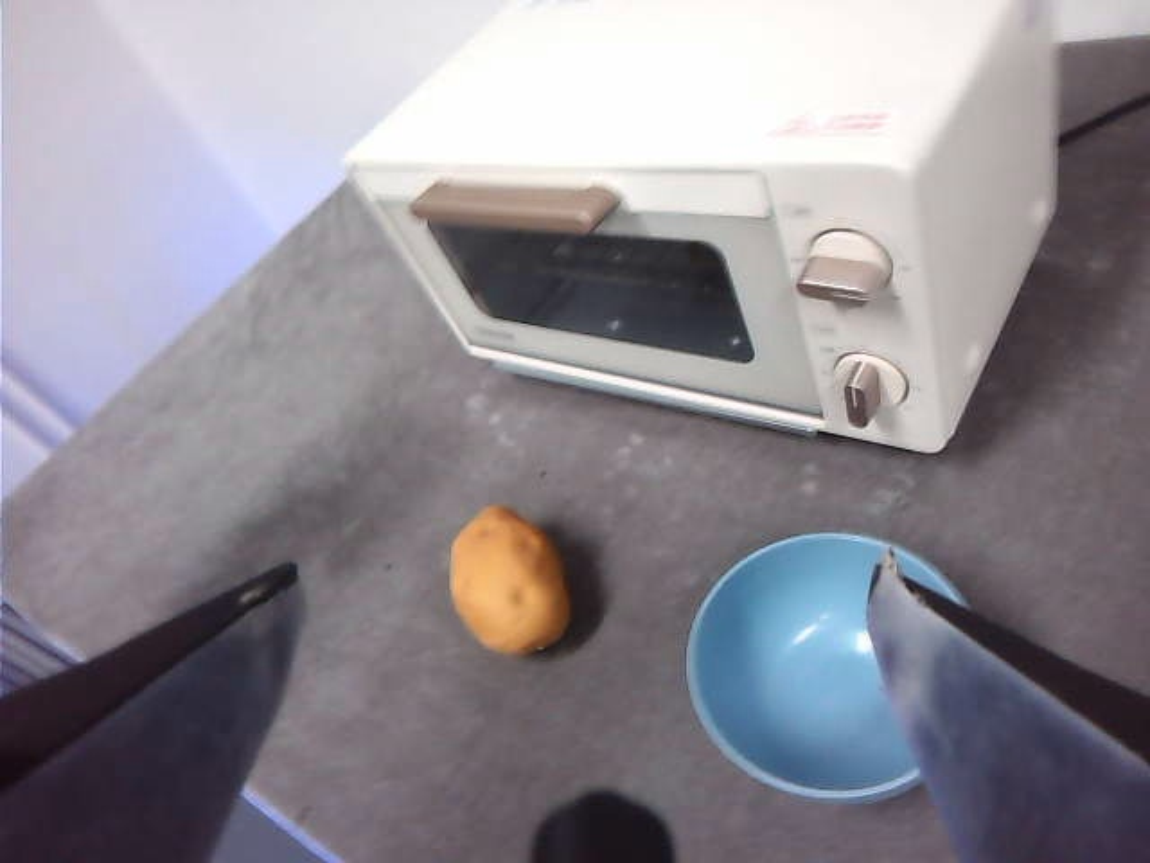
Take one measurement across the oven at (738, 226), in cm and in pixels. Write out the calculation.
True size ≈ 41.4 cm
Edge pixels: (383, 226), (1046, 226)
Apparent size = 1046 − 383 = 663 px
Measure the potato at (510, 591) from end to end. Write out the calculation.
True size ≈ 8.2 cm
Edge pixels: (510, 509), (510, 655)
Apparent size = 655 − 509 = 146 px
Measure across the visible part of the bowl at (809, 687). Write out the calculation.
True size ≈ 11.9 cm
Edge pixels: (783, 790), (845, 536)
Apparent size = √((845 − 783)² + (790 − 536)²) = 261 px
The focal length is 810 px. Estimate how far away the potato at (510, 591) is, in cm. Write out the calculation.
Distance = focal length × true size ÷ apparent size = 810 × 8.2 ÷ 146 = 45.5 cm
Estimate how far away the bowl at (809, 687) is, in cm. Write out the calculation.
Distance = focal length × true size ÷ apparent size = 810 × 11.9 ÷ 261 = 36.9 cm
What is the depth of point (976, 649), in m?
0.103
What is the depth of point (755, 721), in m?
0.374
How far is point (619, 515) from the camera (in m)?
0.508
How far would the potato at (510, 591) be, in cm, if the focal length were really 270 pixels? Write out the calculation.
Distance = focal length × true size ÷ apparent size = 270 × 8.2 ÷ 146 = 15.2 cm
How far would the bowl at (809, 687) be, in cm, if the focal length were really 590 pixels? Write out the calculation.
Distance = focal length × true size ÷ apparent size = 590 × 11.9 ÷ 261 = 26.9 cm
